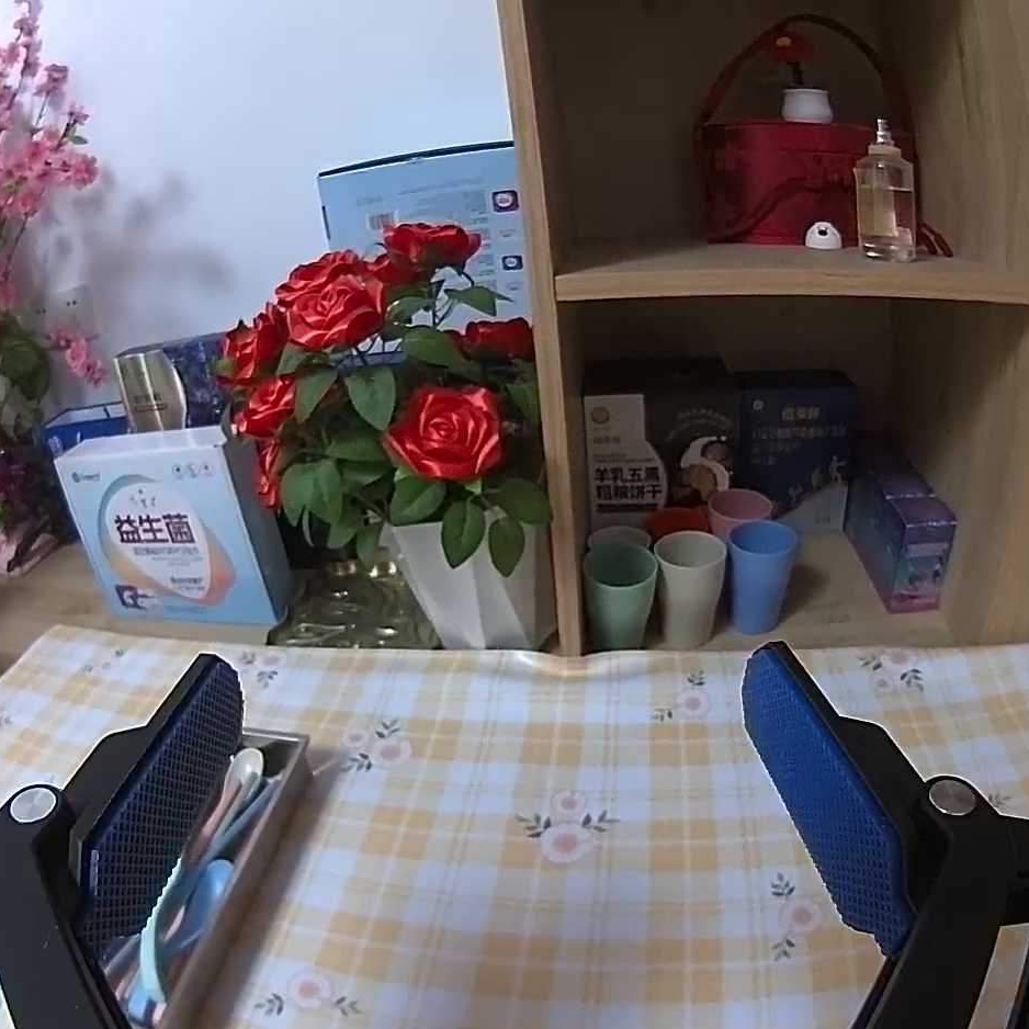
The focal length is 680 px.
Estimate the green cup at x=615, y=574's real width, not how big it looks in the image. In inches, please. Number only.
2.6
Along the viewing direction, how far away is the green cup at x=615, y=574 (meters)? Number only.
0.651
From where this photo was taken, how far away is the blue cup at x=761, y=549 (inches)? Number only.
26.1
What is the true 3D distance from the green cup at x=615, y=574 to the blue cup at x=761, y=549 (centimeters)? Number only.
16.2
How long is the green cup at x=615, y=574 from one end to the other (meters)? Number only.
0.103
